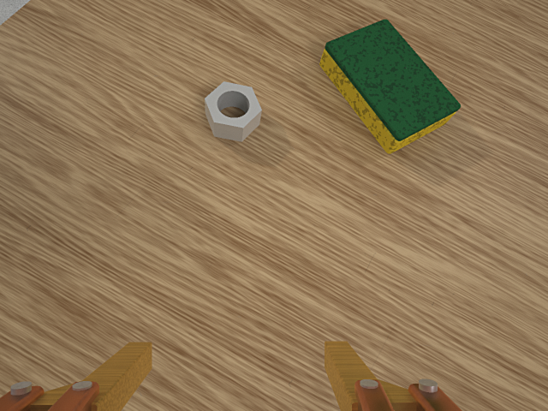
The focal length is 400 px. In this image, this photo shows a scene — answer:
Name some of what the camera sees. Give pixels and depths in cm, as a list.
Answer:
- sponge (388, 85): 32.7 cm
- nut (232, 99): 32.4 cm

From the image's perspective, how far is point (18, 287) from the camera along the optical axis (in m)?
0.259

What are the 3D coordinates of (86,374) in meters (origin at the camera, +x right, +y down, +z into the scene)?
(-0.114, 0.103, 0.246)

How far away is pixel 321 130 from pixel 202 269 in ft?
0.489

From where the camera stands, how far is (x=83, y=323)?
256 mm

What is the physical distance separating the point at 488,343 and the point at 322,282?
0.124 metres

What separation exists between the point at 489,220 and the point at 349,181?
0.116m

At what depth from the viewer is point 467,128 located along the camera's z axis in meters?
0.355

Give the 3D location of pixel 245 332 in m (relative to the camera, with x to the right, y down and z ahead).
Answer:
(-0.019, 0.084, 0.267)

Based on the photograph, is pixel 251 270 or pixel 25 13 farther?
pixel 25 13

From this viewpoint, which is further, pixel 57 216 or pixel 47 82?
pixel 47 82

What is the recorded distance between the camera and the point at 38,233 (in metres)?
0.274

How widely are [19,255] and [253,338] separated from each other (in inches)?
6.45

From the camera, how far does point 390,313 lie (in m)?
0.284

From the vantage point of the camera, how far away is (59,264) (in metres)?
0.268

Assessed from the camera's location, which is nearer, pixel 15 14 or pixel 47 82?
pixel 47 82

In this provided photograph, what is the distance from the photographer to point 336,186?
31.7cm

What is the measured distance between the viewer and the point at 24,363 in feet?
0.800
